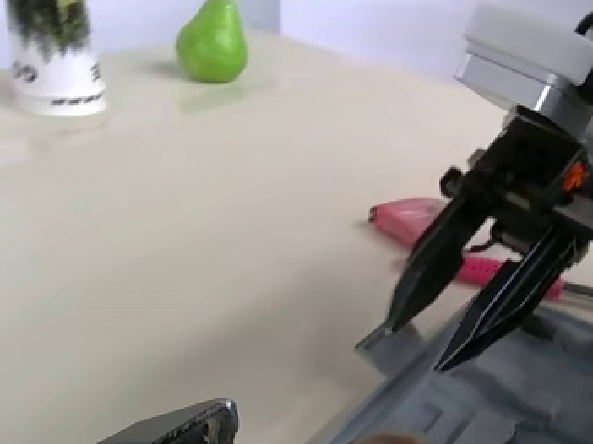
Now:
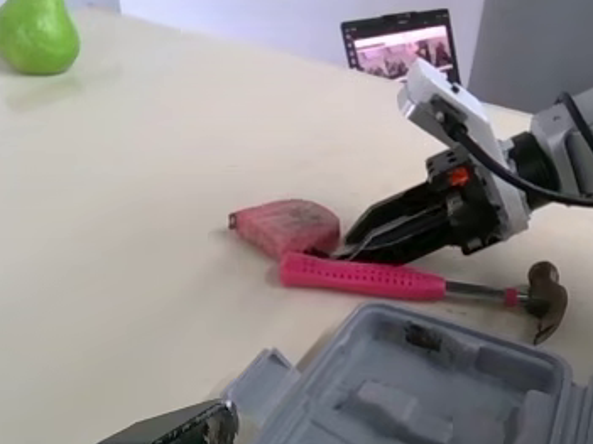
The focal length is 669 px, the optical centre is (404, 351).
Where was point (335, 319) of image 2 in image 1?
[457, 302]
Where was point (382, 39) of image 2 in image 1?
hidden
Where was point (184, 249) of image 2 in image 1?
[327, 233]
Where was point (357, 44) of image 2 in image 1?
hidden
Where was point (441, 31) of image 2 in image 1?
hidden
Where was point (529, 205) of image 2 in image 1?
moved
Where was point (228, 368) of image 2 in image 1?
[359, 334]
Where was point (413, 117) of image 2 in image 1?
moved
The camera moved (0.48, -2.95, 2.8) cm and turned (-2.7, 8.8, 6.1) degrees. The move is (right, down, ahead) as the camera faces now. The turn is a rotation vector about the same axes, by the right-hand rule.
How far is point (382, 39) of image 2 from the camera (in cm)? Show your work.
Same point in image 1: hidden, so can't triangulate
Depth: about 94.7 cm
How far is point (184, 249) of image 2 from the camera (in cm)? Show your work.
Same point in image 1: (327, 233)
Lens distortion: small
Corrected for the turn = (327, 233) rotated by (2.7, -8.8, -6.1) degrees = (205, 211)
Parallax in y = 211 - 249 = -38 px
Pixels from centre = 211 - 351 = -140 px
Depth = (focal length * move down - pixels from centre * move ahead) / parallax = (669 * (-2.95) - (-140) * 2.8) / (-38) = (-1973.55 - (-392)) / (-38) = -1581.55 / (-38) = 41.6 cm
